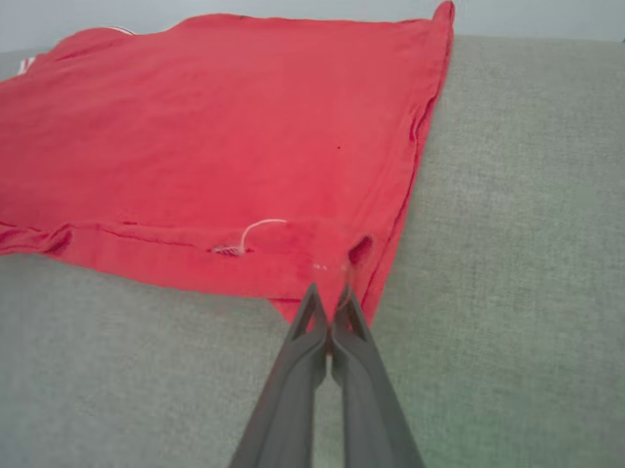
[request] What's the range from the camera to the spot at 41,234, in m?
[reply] The depth of the spot at 41,234 is 0.211 metres.
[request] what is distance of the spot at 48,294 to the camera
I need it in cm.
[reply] The estimated depth of the spot at 48,294 from the camera is 20.4 centimetres.
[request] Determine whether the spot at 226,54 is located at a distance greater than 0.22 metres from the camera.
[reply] yes
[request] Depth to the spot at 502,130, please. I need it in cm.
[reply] The depth of the spot at 502,130 is 19.6 centimetres.
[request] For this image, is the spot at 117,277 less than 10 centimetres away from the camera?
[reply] no
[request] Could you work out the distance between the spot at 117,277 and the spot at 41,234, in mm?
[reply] The segment joining the spot at 117,277 and the spot at 41,234 has a length of 68 millimetres.
